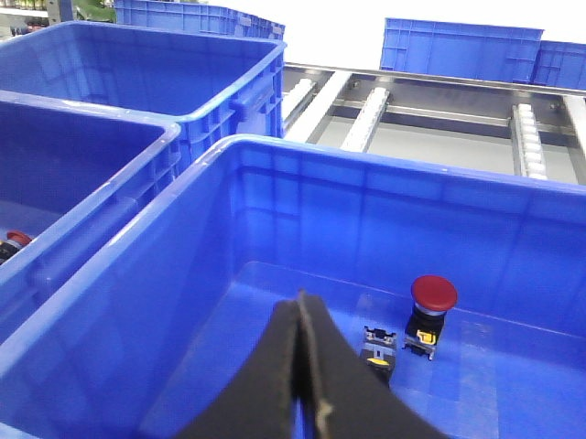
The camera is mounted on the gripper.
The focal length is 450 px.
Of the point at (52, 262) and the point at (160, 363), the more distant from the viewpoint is the point at (160, 363).
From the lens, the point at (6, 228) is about fifty-four centimetres away.
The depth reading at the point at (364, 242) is forty-four centimetres.
